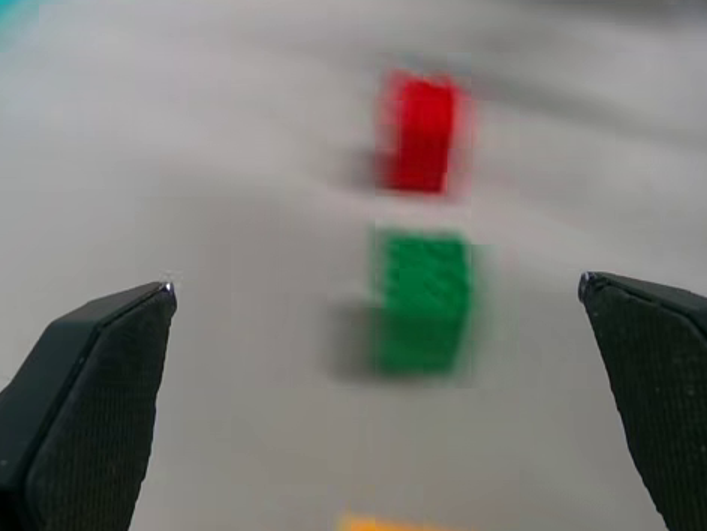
> Estimate the camera's range to the spot at 320,329. (in millimetres)
200 millimeters.
> I need to know which is nearer the camera, the spot at 439,104 or the spot at 665,44.
The spot at 439,104.
> How far do you reckon the spot at 320,329 is from the spot at 439,104 in millimetres?
97 millimeters.
